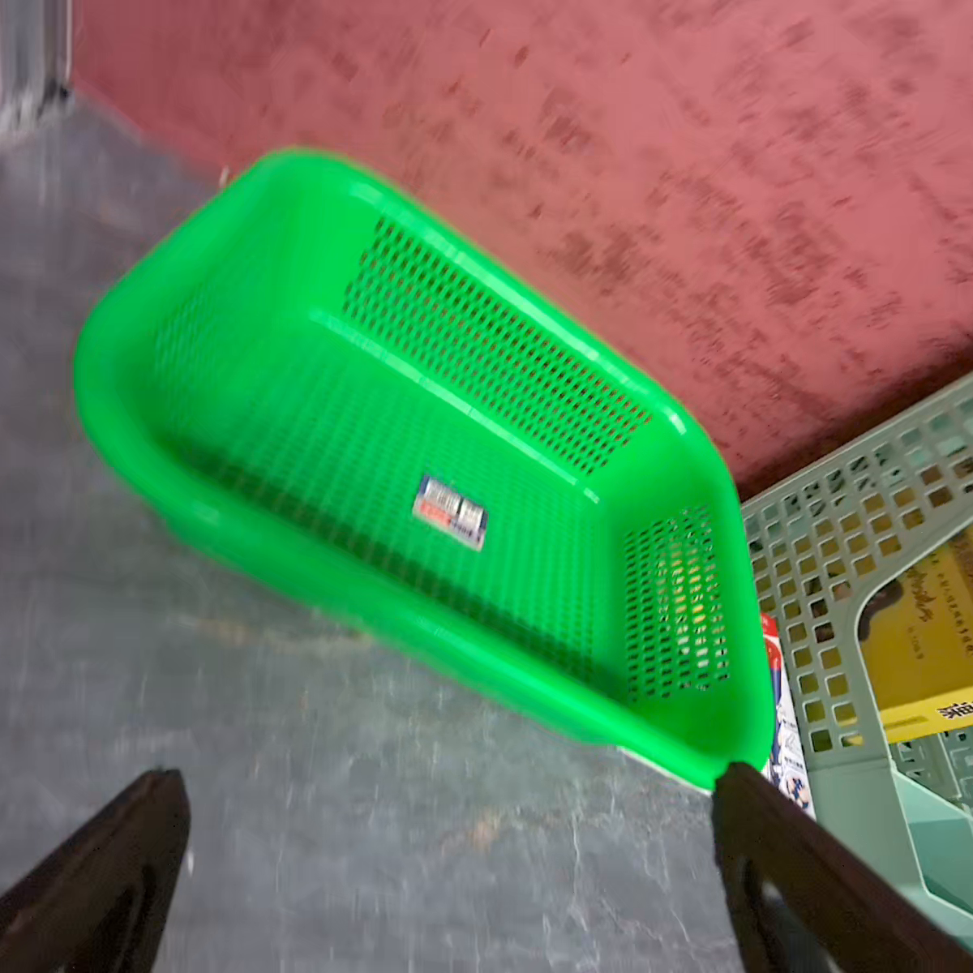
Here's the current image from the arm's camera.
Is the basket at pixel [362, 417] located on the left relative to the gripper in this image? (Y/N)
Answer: Y
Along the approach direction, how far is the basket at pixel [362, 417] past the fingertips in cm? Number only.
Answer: 30.1
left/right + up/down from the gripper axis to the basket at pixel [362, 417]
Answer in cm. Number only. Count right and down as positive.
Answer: (-5.9, 4.8)
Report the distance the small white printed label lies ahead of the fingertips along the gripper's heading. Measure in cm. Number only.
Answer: 27.2
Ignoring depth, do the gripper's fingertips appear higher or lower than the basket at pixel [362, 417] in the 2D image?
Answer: lower
